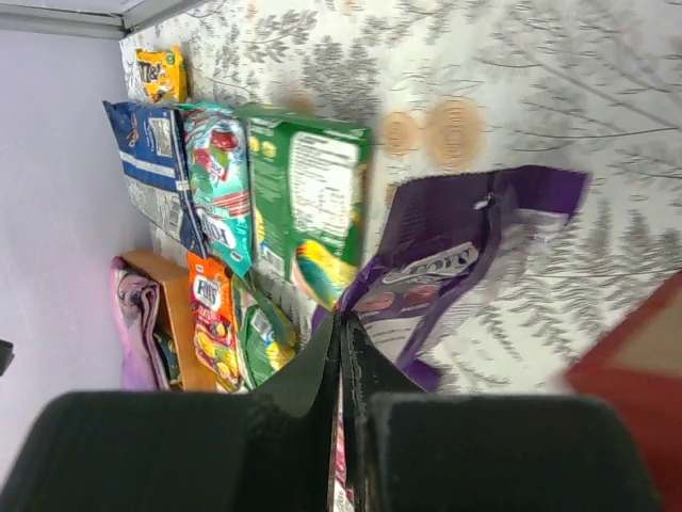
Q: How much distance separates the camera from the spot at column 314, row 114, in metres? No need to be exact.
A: around 0.30 metres
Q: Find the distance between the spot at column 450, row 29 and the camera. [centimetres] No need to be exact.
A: around 22 centimetres
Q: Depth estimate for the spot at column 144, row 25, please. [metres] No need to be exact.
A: around 0.55 metres
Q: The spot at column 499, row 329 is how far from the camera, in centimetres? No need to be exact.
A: around 24 centimetres
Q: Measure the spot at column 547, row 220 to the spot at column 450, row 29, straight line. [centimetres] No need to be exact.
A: around 11 centimetres
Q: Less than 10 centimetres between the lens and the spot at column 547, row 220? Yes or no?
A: no
